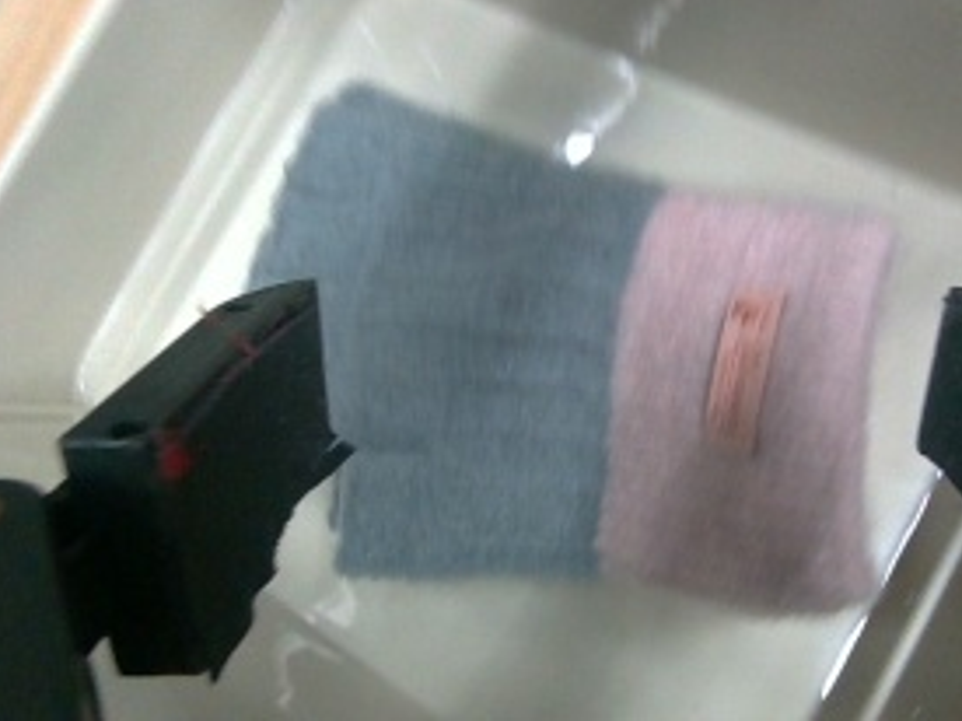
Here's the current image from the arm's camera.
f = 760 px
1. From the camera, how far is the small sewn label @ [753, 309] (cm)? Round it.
15 cm
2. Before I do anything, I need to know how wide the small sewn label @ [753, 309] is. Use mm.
10 mm
